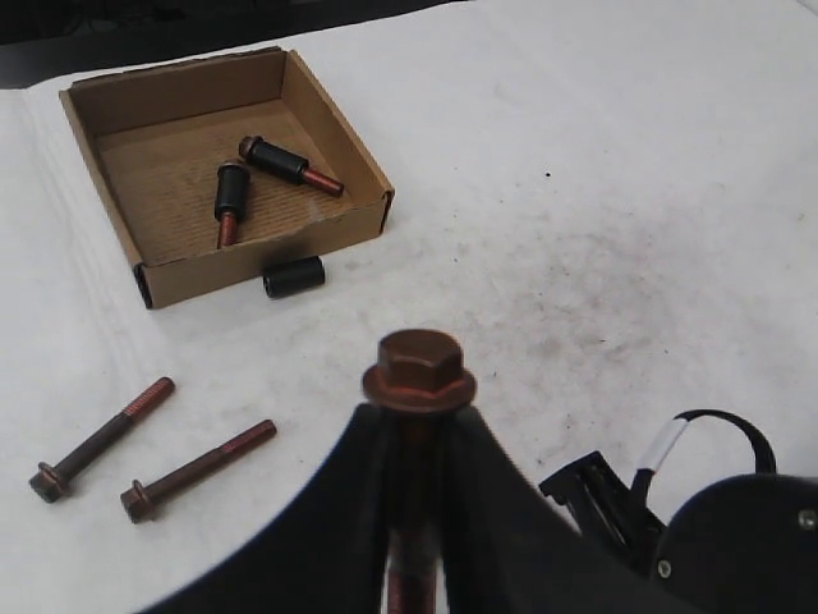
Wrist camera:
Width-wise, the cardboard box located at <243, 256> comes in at 16 cm.
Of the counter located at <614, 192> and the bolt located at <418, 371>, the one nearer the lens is the bolt.
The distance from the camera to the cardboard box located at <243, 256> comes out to 35 cm.
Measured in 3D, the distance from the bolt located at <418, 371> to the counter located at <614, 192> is 40 cm.
